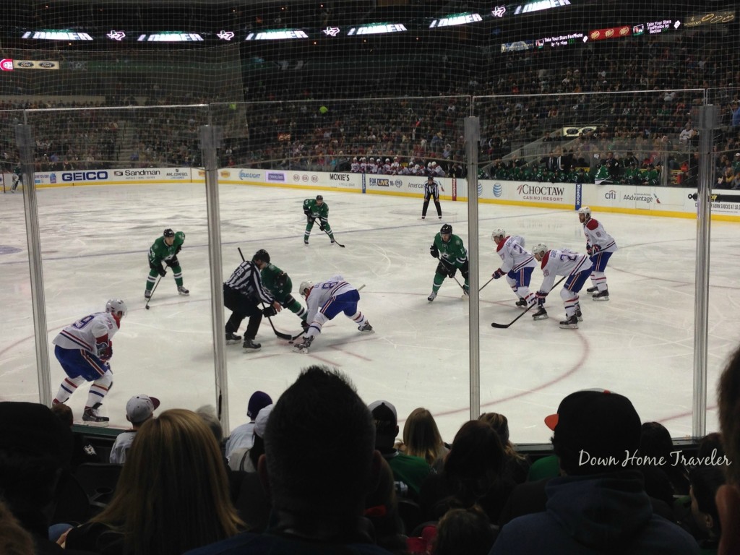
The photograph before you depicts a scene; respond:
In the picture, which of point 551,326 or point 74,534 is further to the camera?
point 551,326

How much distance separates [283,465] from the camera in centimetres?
111

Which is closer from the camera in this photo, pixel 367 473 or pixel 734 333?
pixel 367 473

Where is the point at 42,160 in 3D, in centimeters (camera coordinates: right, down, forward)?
(-213, -76, 520)

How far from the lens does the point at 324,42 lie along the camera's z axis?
67.0 ft

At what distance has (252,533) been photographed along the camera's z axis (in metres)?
1.07

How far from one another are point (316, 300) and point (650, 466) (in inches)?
201

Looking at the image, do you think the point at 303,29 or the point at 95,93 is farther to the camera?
the point at 303,29

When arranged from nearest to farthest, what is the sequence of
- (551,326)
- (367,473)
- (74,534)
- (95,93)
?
(367,473)
(74,534)
(551,326)
(95,93)

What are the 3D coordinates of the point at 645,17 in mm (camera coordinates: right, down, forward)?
(8068, -7602, 23406)

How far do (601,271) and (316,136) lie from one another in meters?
5.74

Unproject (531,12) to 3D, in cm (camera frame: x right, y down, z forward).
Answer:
(413, -678, 2047)

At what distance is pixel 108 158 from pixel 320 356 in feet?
10.1

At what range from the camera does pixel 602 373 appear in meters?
6.89

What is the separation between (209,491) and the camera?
1.88m

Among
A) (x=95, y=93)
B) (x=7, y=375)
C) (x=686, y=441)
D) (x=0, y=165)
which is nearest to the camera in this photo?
(x=686, y=441)

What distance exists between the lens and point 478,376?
4625mm

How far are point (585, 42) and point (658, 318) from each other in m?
15.9

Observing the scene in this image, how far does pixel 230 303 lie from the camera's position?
7.91 m

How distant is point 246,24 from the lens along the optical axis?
2123cm

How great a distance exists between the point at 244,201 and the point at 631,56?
1121cm

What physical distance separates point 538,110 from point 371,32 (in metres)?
9.88

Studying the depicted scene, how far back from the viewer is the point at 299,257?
1288cm
